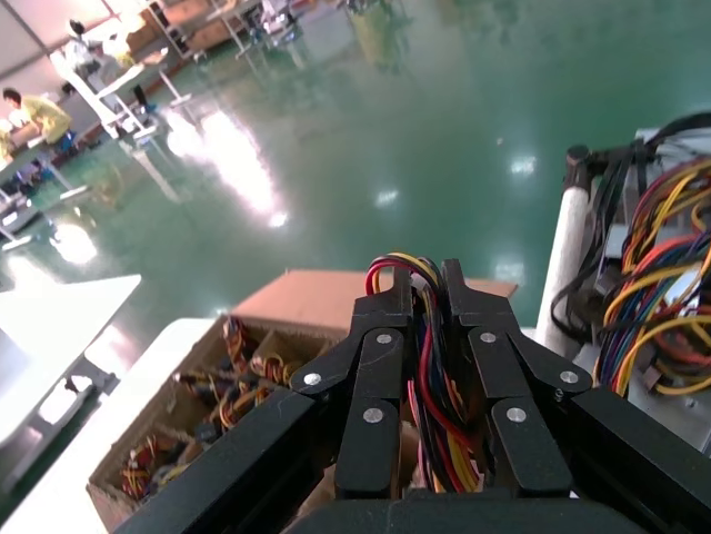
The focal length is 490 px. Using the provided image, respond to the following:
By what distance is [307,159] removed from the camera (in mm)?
3512

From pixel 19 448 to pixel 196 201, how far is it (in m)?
2.08

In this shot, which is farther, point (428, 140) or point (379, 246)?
point (428, 140)

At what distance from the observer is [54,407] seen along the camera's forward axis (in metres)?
2.50

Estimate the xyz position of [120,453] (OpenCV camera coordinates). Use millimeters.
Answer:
(-278, 222, 594)

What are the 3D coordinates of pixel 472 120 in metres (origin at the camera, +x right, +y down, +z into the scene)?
(0.700, -0.868, 2.838)

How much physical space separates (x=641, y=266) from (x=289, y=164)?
3.53 meters

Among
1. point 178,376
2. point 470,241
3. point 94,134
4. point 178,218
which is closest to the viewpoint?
point 178,376

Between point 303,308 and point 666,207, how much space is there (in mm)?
444

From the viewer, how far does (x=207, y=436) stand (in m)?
0.55

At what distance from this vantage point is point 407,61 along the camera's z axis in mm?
4123

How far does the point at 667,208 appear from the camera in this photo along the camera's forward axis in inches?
12.15

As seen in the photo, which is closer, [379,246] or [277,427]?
[277,427]

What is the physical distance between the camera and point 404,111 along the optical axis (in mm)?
3359

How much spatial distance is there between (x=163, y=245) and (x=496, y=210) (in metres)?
2.46

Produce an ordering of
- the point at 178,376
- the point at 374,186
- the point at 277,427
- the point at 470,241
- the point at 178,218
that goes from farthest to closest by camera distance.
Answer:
the point at 178,218
the point at 374,186
the point at 470,241
the point at 178,376
the point at 277,427

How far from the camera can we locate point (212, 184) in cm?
402.7

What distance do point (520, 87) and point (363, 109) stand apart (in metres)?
1.28

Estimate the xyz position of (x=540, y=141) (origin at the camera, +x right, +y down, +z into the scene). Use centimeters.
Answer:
(92.7, -62.6, 236.0)

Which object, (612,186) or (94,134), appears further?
(94,134)

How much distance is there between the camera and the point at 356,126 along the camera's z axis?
3.57 metres

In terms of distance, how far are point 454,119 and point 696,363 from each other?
9.560 feet

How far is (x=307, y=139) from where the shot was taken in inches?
149.37
